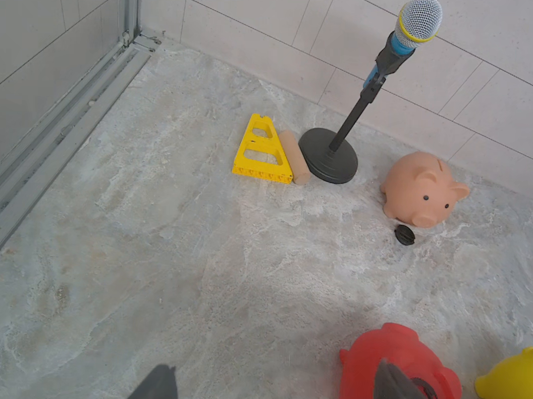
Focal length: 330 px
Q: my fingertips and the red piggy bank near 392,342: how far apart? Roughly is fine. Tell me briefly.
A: The red piggy bank near 392,342 lies roughly 28 cm from the fingertips.
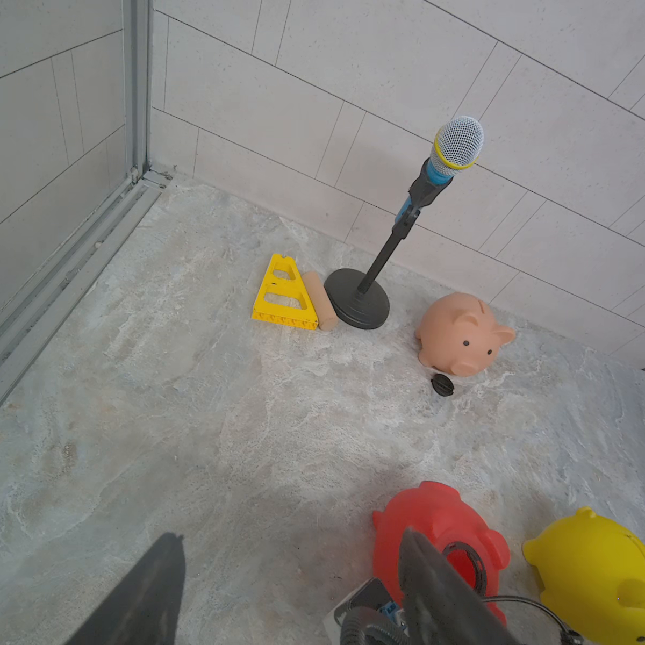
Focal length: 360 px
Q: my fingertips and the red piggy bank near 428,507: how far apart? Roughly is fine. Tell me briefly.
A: The red piggy bank near 428,507 lies roughly 27 cm from the fingertips.
